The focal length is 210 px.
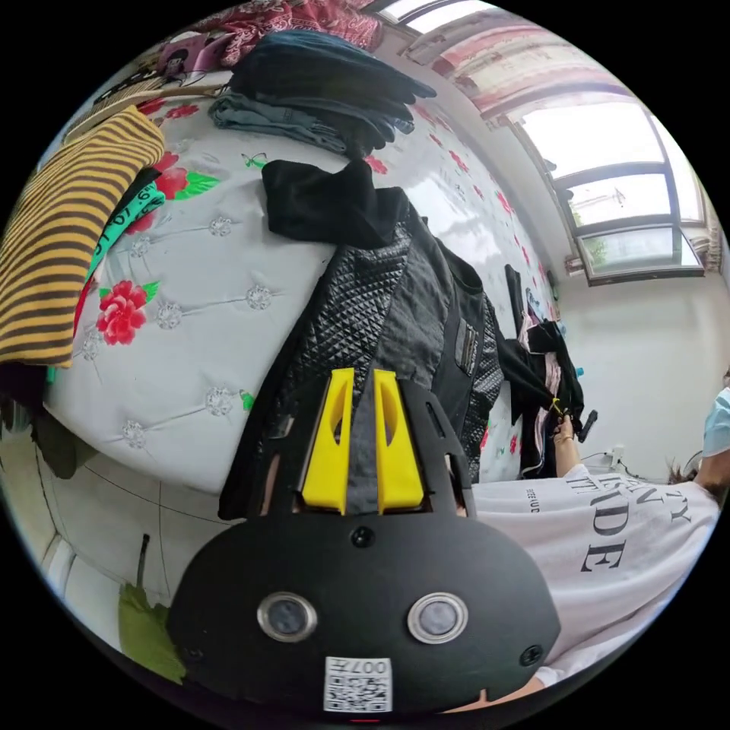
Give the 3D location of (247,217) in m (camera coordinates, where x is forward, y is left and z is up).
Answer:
(0.226, 0.167, 0.215)

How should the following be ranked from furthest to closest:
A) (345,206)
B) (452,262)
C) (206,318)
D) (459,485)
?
1. (452,262)
2. (345,206)
3. (206,318)
4. (459,485)

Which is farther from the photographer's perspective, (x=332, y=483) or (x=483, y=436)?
(x=483, y=436)

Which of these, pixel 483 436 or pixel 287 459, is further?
pixel 483 436

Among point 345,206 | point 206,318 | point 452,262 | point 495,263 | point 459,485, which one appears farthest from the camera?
point 495,263

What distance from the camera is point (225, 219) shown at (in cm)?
20.9

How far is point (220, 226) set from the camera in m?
0.21

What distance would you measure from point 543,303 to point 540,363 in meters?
0.83

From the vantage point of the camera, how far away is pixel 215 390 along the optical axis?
0.21 metres

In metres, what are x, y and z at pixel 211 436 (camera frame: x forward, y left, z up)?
(0.199, 0.177, -0.075)

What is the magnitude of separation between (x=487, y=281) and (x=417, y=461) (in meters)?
0.73

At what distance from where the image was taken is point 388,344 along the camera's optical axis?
0.33 m

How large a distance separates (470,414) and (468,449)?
0.08 meters

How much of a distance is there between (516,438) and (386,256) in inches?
32.38

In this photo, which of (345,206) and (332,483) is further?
(345,206)

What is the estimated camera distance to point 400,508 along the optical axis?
2.38 inches

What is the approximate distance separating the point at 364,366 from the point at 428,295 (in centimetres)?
20.7

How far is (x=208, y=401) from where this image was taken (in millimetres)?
202

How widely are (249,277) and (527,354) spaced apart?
0.95 meters

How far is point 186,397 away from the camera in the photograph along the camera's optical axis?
0.614ft

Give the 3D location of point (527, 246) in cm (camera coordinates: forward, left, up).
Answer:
(113.9, -116.9, 90.1)

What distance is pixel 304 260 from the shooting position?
27.7 cm

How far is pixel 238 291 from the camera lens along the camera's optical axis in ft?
0.75
